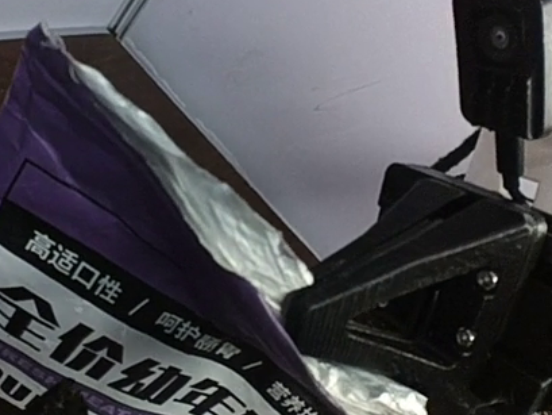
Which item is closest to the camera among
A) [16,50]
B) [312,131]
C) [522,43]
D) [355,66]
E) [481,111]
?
[522,43]

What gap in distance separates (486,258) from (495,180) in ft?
0.169

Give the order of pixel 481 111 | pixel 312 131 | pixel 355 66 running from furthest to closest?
pixel 312 131, pixel 355 66, pixel 481 111

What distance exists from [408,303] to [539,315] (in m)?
0.047

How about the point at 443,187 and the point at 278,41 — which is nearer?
the point at 443,187

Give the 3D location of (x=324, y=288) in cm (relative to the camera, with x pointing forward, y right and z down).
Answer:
(11.3, 1.2, 2.0)

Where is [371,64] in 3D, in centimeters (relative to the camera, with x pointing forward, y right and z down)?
(66.4, 14.9, -21.8)

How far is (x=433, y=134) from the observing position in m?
0.665

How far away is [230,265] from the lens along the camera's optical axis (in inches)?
4.16

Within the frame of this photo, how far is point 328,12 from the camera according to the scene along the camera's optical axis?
25.91 inches

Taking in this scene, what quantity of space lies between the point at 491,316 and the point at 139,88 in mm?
656

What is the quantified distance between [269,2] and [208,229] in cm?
67.0

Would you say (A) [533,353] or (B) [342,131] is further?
(B) [342,131]

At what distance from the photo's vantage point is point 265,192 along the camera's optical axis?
31.39 inches

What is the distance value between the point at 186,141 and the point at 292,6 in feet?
0.895

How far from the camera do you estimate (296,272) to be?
0.114 metres

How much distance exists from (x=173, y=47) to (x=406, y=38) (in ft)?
1.343

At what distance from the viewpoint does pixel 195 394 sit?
0.511 ft

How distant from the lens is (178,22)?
2.460ft

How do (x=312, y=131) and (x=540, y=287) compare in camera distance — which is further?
(x=312, y=131)

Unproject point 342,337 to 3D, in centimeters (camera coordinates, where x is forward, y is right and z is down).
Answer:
(11.6, 1.8, 3.4)

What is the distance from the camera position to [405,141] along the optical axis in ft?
2.245

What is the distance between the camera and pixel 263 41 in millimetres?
710
